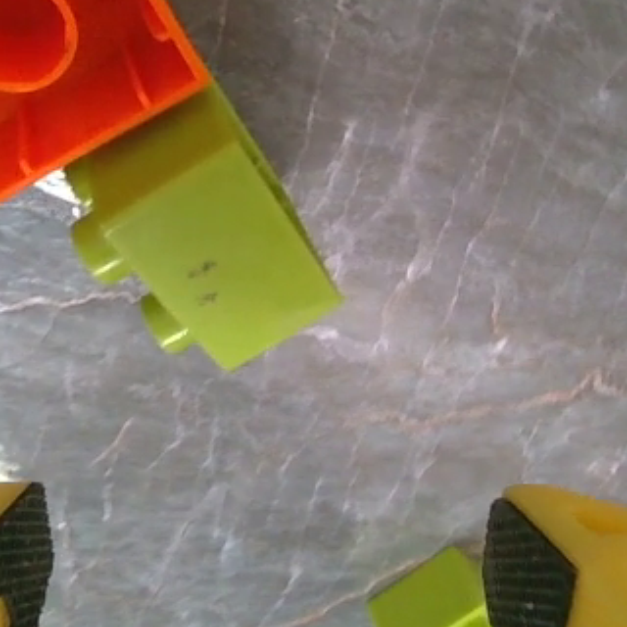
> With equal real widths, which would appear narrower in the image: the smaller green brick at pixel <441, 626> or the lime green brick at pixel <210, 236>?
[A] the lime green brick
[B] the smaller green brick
B
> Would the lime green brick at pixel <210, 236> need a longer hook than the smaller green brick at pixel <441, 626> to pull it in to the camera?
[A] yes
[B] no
B
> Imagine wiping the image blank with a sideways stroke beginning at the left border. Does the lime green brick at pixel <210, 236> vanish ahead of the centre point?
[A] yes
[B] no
A
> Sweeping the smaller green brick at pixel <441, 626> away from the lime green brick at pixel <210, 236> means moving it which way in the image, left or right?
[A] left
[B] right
B
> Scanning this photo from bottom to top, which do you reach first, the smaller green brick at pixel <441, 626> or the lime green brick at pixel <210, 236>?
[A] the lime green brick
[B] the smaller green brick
B
